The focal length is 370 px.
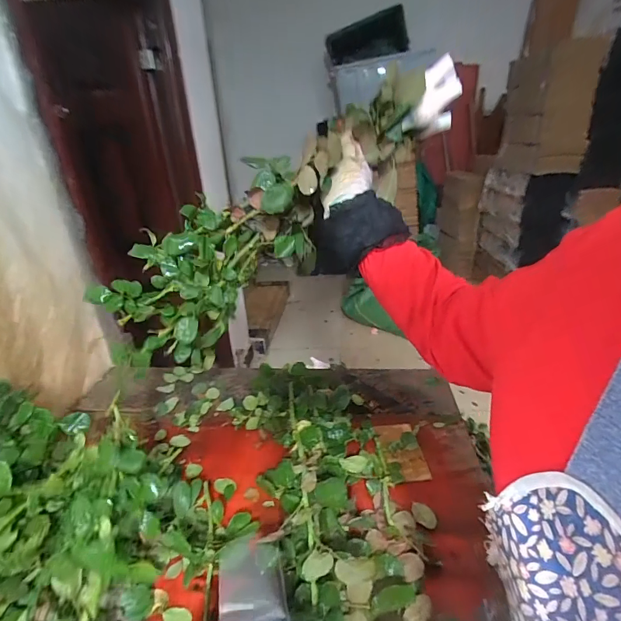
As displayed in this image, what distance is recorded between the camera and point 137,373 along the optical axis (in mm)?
958

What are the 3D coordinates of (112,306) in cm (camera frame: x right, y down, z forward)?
(-29.4, -0.7, 55.5)

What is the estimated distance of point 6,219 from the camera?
707 mm

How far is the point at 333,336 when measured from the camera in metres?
2.303

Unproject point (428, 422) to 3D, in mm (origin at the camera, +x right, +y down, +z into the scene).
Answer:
(242, 232, 768)

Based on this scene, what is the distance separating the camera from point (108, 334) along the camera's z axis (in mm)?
948

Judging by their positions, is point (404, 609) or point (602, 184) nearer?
point (404, 609)

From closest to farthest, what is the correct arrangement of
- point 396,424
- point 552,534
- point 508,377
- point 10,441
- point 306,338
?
point 552,534 < point 508,377 < point 10,441 < point 396,424 < point 306,338

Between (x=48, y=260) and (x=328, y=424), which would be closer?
(x=328, y=424)

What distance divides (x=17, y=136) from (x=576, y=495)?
96.2 cm

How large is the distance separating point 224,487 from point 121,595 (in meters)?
0.208

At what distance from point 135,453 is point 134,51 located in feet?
3.504

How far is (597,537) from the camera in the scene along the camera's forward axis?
0.201 meters

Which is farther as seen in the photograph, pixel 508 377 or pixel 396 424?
pixel 396 424

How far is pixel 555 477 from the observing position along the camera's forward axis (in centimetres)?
22.9

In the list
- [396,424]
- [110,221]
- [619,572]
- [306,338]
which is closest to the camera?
[619,572]

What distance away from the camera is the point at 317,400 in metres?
0.757

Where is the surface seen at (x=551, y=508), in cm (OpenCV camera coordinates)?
(14.8, 12.2, 22.9)

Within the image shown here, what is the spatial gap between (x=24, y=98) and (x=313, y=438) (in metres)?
0.838

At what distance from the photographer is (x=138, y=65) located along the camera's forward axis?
106.1cm

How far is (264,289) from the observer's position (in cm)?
244.0

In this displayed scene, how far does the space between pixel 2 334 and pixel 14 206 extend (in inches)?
9.65

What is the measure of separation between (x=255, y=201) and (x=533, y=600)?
497mm
